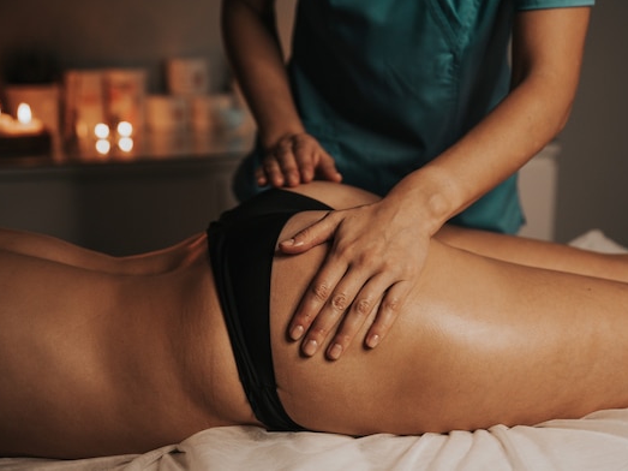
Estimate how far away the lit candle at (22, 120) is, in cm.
239.4
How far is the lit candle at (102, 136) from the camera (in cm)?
254.7
